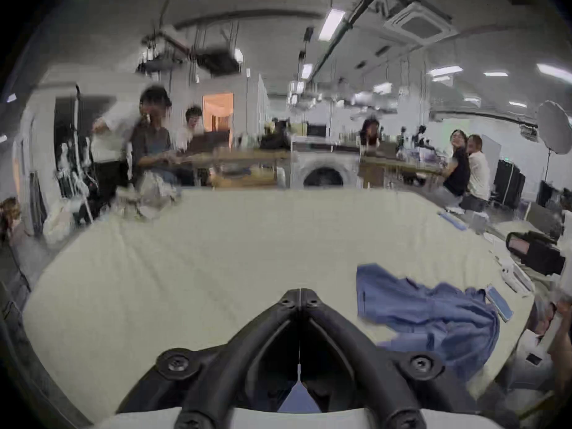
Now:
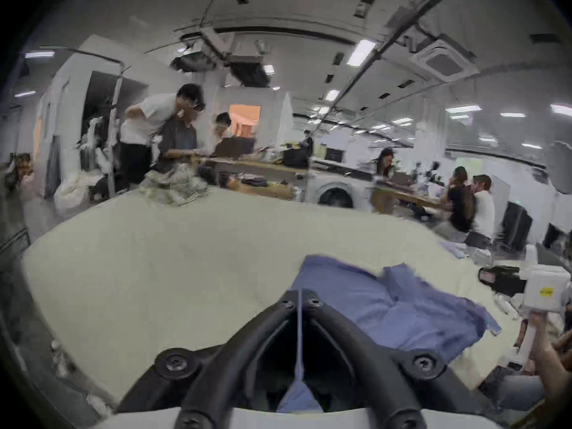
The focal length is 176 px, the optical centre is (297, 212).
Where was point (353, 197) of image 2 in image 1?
[341, 173]
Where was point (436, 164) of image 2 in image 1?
[423, 128]
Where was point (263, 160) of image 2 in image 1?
[241, 148]
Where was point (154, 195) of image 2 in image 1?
[127, 213]
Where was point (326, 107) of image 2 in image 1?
[301, 84]
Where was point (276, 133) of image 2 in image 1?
[253, 117]
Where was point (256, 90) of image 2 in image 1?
[226, 78]
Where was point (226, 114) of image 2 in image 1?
[196, 108]
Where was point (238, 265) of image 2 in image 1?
[217, 288]
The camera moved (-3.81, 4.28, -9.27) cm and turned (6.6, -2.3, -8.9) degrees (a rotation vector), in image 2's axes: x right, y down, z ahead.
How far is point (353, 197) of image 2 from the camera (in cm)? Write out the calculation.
In image 1: (341, 173)
Lens distortion: small
Without the rotation = (341, 173) rotated by (-6.6, 2.3, 8.9) degrees = (352, 201)
Parallax in y = 201 - 197 = 4 px, too small to triangulate
Depth by eye ~ 152.8 cm
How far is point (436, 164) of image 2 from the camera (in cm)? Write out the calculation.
In image 1: (423, 128)
Lens distortion: too large to triangulate
Depth by eye ~ 339.4 cm
